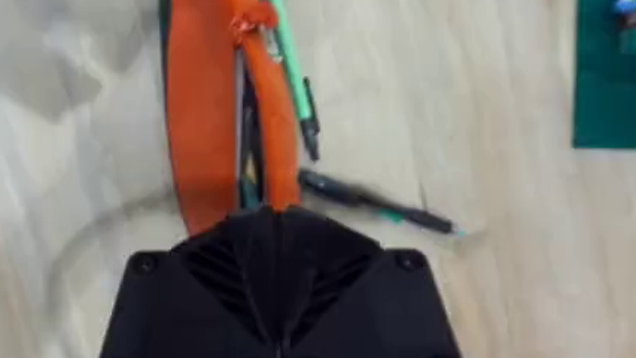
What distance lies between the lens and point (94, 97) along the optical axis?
15.32 inches

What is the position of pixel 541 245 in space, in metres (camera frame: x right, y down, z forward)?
(0.179, 0.054, 0.456)

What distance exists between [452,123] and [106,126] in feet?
0.871

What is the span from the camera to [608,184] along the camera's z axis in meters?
0.466

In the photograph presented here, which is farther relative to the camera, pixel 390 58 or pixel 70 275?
pixel 390 58

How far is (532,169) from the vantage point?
453 mm

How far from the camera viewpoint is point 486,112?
445 millimetres

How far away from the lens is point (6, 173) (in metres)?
0.379

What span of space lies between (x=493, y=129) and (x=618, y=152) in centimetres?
10.9

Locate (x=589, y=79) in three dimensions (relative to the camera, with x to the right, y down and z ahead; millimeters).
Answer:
(217, -80, 458)

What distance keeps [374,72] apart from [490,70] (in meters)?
0.094

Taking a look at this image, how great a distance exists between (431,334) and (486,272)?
0.342 m

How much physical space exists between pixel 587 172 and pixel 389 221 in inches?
6.68

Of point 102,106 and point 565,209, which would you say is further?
point 565,209

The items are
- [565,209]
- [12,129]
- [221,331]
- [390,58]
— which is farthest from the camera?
[565,209]

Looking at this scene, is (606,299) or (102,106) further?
(606,299)

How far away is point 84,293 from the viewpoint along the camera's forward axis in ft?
1.285

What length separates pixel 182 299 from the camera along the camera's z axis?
5.28 inches

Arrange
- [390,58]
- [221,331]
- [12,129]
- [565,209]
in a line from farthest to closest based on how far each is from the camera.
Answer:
1. [565,209]
2. [390,58]
3. [12,129]
4. [221,331]

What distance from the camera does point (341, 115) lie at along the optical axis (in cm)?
42.4

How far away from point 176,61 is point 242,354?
27.4 cm

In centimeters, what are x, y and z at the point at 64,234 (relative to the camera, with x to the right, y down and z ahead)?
(-18.7, 4.1, 38.8)

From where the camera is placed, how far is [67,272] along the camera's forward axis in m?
0.389
